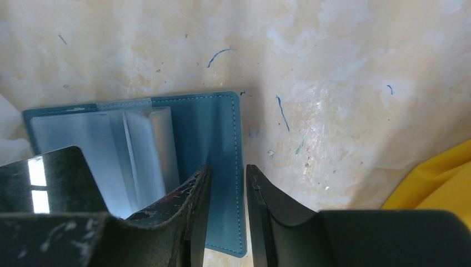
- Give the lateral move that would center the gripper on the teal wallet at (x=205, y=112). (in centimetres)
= left by 1.5
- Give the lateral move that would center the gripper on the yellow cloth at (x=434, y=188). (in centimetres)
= right by 12.2
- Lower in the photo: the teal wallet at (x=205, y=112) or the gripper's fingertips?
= the gripper's fingertips
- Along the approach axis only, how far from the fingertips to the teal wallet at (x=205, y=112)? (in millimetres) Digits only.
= 29
